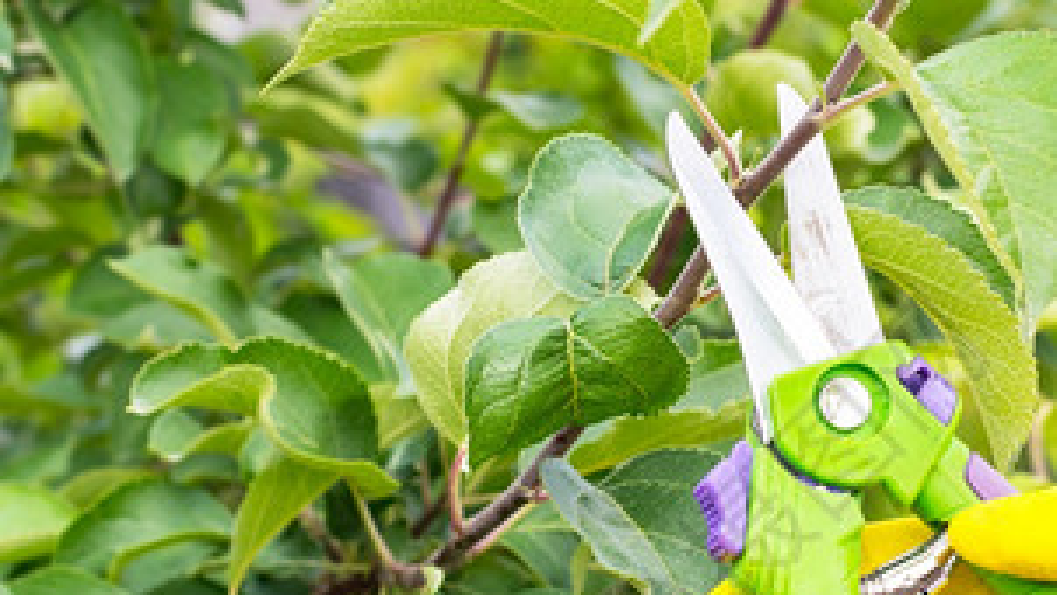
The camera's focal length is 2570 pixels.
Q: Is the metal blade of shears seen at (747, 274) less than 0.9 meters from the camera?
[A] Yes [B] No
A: [A] Yes
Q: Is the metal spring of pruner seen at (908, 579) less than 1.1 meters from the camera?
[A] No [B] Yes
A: [B] Yes
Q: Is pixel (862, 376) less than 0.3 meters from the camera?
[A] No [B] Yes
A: [A] No
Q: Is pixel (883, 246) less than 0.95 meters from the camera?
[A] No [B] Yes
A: [B] Yes
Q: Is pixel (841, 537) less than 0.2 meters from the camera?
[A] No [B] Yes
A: [A] No
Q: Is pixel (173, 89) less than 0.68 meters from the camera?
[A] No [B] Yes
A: [A] No
